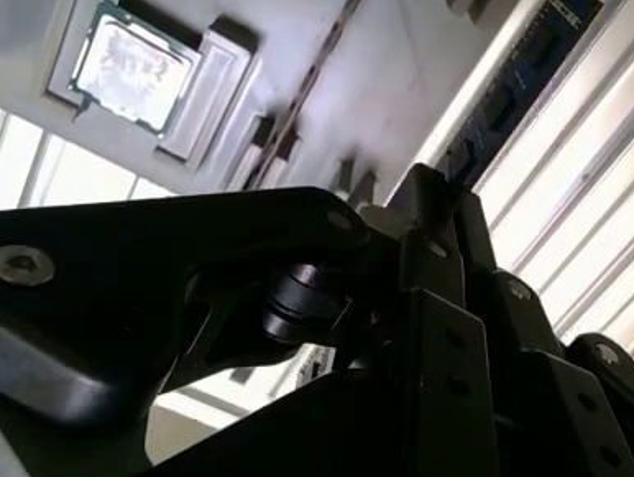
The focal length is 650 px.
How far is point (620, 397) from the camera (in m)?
0.107
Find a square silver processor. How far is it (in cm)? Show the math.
Position in the image: (135, 71)
Edge pixels: (85, 44), (182, 93)
Span in pixels = √((182 - 85)² + (93 - 44)²) = 109 px
Physical span ≈ 3.6 cm
Distance from the camera = focal length · physical span / span in pixels = 650 · 3.6 / 109 = 21.5 cm
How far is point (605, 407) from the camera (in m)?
0.093
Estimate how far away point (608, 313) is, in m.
0.307
